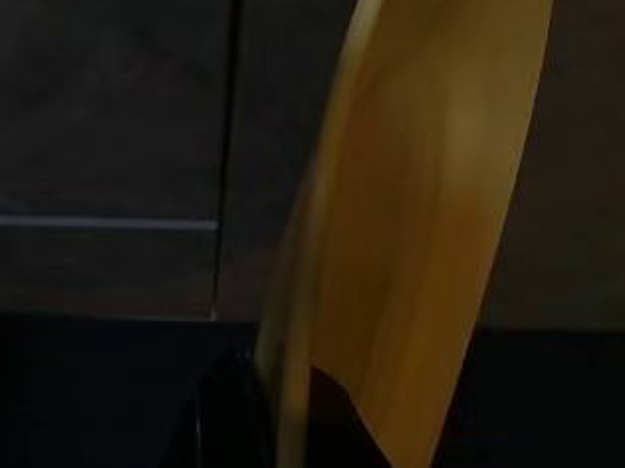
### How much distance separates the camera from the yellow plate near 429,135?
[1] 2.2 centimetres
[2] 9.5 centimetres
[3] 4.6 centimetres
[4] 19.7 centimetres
4

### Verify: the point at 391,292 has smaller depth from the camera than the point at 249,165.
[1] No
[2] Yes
2

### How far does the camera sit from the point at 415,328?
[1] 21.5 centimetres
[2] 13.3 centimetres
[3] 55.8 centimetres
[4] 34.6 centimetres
1

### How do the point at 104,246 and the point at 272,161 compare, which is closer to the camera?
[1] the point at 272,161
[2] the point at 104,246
1

